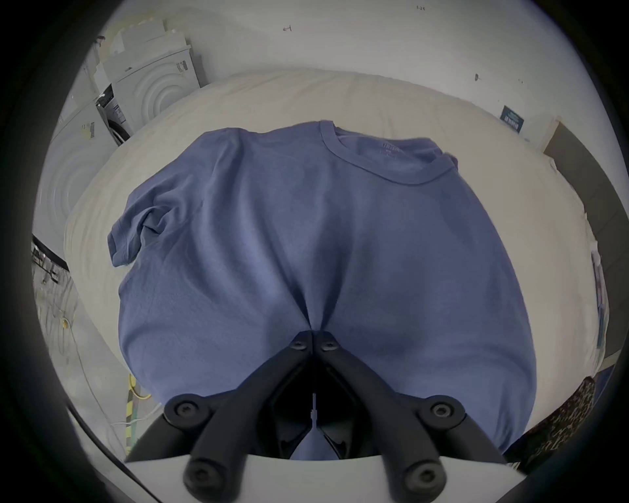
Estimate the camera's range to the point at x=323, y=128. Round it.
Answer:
20 cm
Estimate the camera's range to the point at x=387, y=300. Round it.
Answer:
13 cm
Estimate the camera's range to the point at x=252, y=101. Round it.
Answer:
32 cm
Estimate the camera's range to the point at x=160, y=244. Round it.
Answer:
15 cm
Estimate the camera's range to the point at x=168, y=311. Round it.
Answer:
13 cm
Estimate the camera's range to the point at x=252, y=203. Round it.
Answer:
16 cm
